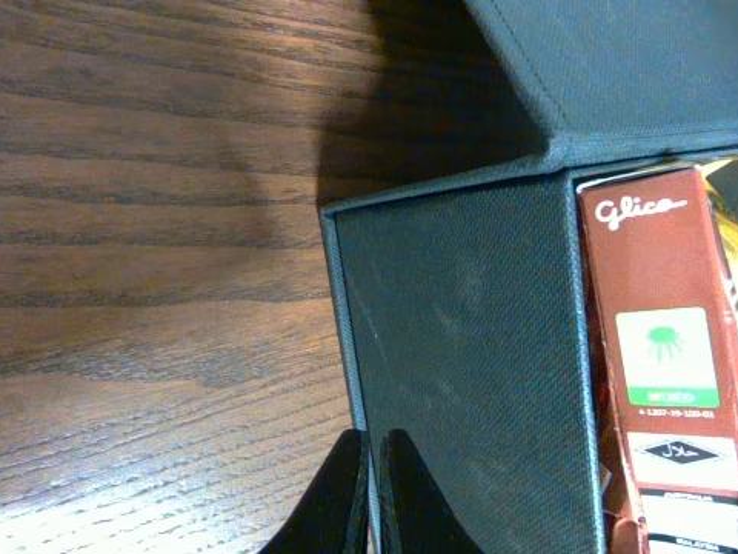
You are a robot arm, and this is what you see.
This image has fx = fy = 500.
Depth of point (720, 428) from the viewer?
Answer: About 9.0 cm.
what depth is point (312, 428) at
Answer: About 14.8 cm.
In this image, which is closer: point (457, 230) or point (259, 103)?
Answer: Point (457, 230).
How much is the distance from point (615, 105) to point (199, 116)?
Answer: About 9.6 cm.
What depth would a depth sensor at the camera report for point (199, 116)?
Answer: About 12.7 cm.
